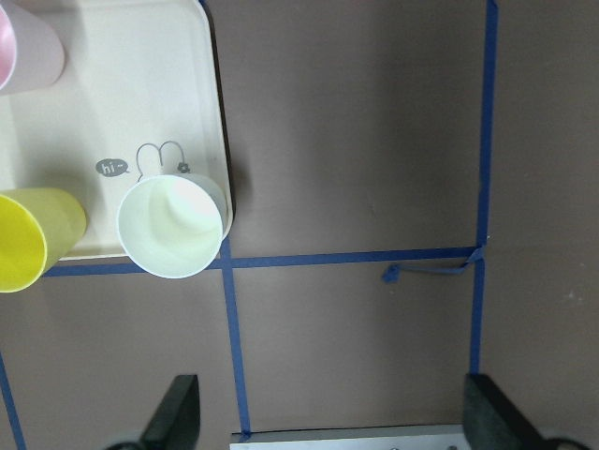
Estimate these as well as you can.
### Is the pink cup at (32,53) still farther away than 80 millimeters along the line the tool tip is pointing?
yes

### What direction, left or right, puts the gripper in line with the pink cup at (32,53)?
Left, I think.

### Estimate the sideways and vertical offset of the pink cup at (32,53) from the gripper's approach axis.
Shift 202 millimeters to the left and 161 millimeters up.

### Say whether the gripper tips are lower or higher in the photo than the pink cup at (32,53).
In the photo, the gripper tips appear lower than the pink cup at (32,53).

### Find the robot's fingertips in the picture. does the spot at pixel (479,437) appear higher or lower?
In the picture, the spot at pixel (479,437) appears lower than the robot's fingertips.

